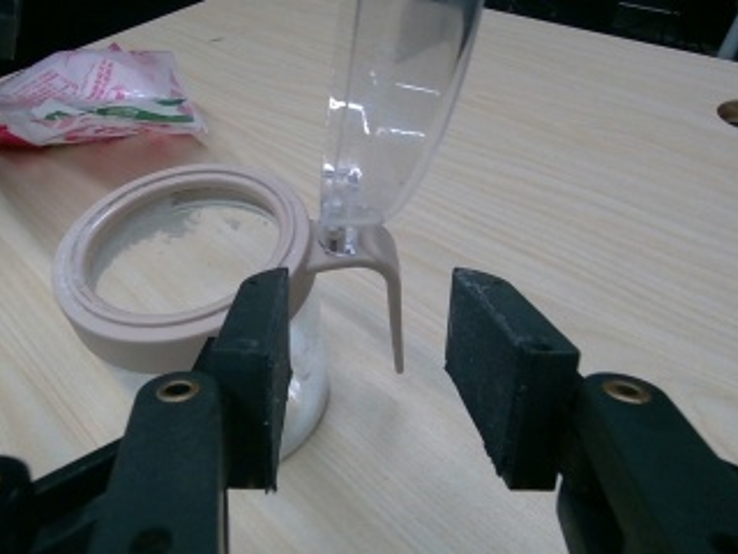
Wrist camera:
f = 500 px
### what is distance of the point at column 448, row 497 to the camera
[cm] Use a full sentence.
The point at column 448, row 497 is at a depth of 18.8cm.

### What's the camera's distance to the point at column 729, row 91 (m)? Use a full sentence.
The point at column 729, row 91 has a depth from the camera of 0.396m.

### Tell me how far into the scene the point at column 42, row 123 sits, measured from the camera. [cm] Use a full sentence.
The point at column 42, row 123 is at a depth of 32.0cm.

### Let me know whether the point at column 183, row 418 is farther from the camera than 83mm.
no

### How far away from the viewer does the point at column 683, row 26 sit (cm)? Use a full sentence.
The camera sees the point at column 683, row 26 at a depth of 181.7cm.

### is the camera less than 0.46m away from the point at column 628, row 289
yes

